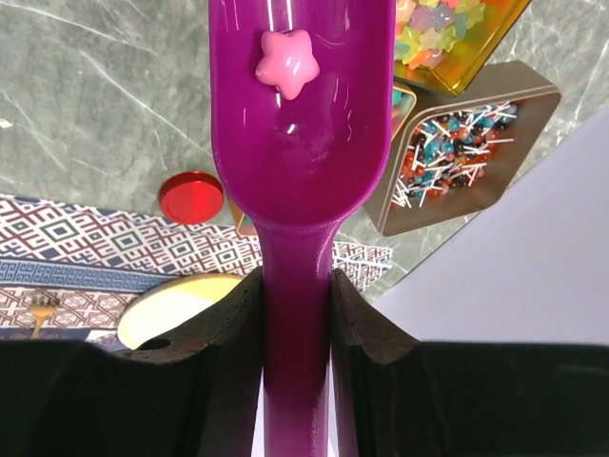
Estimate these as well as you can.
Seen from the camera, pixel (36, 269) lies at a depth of 38.5 centimetres.
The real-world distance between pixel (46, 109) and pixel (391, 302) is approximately 67.7 centimetres.
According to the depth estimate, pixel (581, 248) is 53.8 centimetres from the camera.
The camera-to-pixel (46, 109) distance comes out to 27.3 centimetres.
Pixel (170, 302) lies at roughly 50.4 centimetres from the camera.
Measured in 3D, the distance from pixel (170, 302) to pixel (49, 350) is 50.7 centimetres.
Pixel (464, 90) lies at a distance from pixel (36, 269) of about 45.6 centimetres.
